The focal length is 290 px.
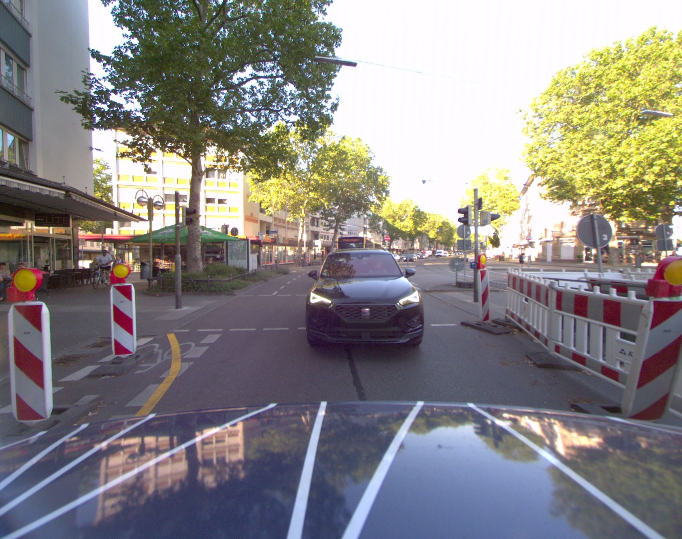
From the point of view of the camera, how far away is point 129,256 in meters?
31.5

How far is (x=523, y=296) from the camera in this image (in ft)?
16.6

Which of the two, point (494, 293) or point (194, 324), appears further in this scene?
point (194, 324)

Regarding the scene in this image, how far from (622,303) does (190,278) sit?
38.3ft

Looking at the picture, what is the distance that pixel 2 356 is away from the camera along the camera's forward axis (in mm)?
2205

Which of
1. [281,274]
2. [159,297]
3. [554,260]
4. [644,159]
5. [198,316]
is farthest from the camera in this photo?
[554,260]

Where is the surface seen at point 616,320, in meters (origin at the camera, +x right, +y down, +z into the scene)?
(2.66, 0.49, 2.98)

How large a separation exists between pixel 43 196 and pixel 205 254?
23.7 meters

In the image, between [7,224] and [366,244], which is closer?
[7,224]

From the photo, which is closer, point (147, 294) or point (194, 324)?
point (194, 324)

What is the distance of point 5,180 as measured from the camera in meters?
6.69

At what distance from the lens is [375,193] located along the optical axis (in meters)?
45.1

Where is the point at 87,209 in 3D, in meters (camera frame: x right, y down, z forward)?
(-11.01, -2.58, 11.59)

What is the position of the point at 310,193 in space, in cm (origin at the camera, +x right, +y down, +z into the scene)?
(-332, -791, 2930)

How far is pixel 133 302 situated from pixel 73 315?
7.27 ft

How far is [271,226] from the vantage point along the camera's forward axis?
4119cm

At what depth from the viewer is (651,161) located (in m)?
24.0

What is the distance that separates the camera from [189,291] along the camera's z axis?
415 inches

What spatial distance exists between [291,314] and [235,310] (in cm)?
189

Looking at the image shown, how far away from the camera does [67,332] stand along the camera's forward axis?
6026 mm

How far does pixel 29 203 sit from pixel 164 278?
17.9 ft

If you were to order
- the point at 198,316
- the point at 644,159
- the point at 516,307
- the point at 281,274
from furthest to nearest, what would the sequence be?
the point at 644,159 → the point at 281,274 → the point at 198,316 → the point at 516,307

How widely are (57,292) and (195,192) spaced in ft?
24.8
